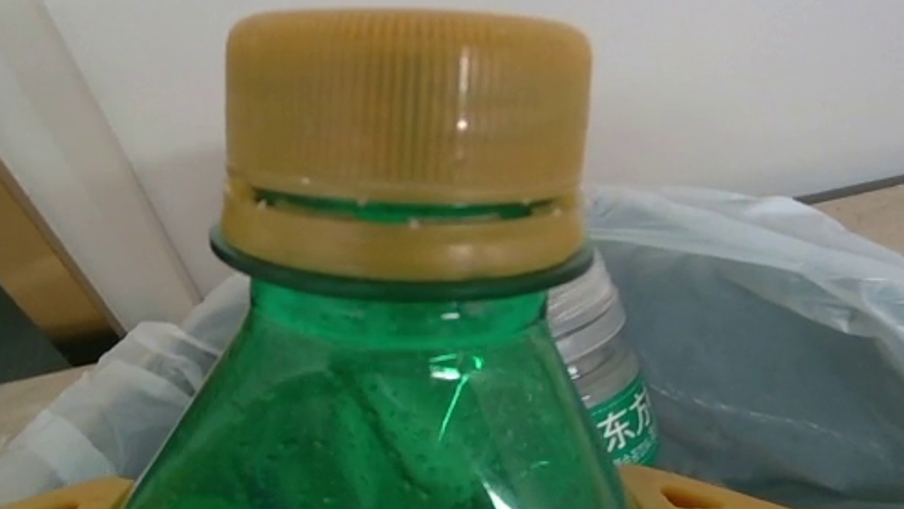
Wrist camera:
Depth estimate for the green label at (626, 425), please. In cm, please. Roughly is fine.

15 cm or so.

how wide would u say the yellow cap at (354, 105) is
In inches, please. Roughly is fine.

1 in, roughly.

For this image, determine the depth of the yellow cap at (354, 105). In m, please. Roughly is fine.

Approximately 0.06 m.

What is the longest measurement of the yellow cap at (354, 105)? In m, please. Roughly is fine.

I'd say 0.04 m.

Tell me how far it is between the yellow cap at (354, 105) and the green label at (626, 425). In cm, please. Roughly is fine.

It comes to 12 cm.

